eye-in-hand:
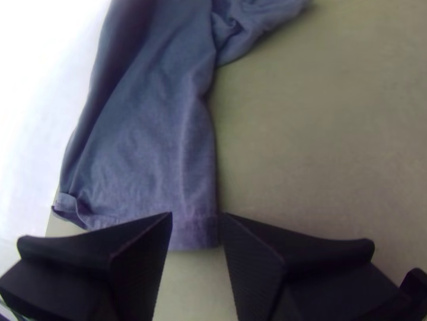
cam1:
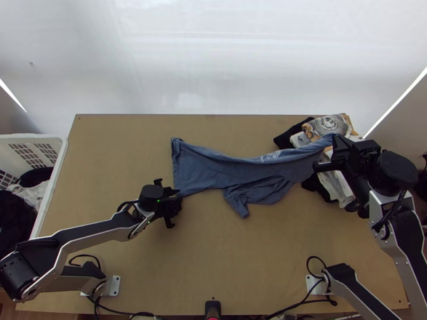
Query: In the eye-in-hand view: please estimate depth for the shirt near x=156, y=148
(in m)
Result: Somewhere near 0.169 metres.
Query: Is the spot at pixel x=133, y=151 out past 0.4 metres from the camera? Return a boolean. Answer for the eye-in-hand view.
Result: false
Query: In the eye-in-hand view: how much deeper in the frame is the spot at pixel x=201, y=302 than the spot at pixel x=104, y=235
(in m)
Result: Around 0.050 metres, I think.
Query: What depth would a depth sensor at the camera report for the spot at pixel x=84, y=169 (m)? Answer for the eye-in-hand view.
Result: Close to 0.200 metres.
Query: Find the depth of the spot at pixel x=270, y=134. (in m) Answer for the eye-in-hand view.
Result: I'd say 0.132 metres.
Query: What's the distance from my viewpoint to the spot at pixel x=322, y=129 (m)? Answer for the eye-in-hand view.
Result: 0.114 metres from the camera.
